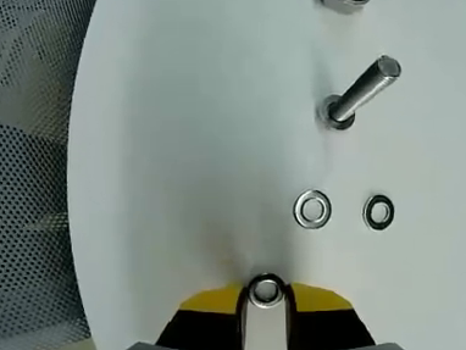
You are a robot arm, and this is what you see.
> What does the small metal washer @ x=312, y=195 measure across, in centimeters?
2.0
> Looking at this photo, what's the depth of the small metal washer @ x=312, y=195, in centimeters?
12.9
